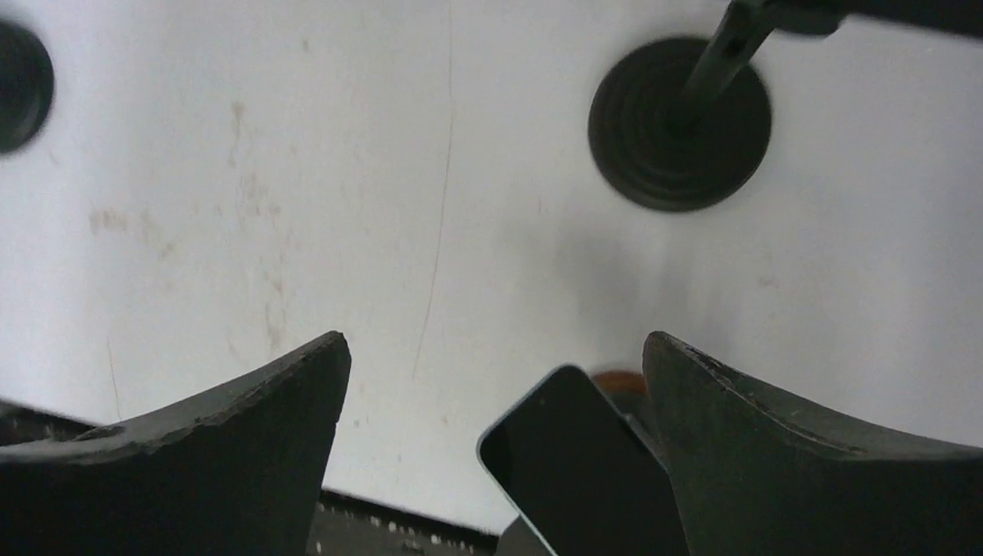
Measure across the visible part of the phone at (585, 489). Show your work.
Actual span ~ 7.1 cm
Endpoints: (534, 530), (644, 444)
Span in pixels = sqrt((644 - 534)**2 + (530 - 444)**2) = 140 px
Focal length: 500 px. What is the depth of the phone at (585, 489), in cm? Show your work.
Distance = focal length * actual span / span in pixels = 500 * 7.1 / 140 = 25.4 cm
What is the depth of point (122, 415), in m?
0.399
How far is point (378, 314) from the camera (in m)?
0.362
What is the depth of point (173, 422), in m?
0.080
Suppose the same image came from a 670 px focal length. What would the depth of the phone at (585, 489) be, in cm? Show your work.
Distance = focal length * actual span / span in pixels = 670 * 7.1 / 140 = 34.0 cm
